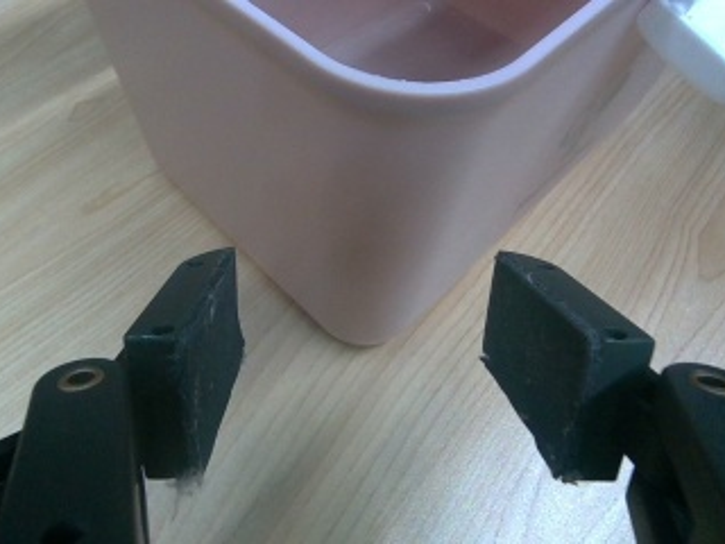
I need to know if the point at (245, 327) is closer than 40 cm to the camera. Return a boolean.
true
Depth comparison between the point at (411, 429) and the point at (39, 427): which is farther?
point at (411, 429)
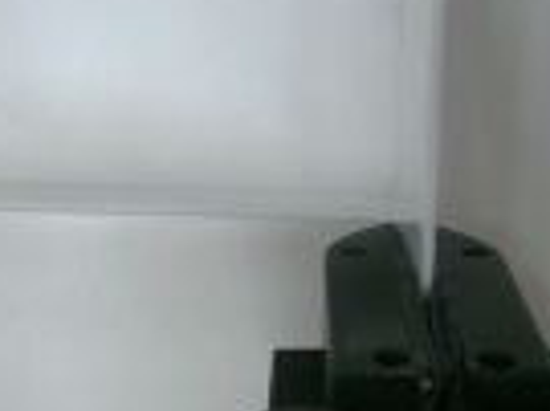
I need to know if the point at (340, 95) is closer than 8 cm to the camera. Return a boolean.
false
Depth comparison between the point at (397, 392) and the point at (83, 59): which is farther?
point at (83, 59)
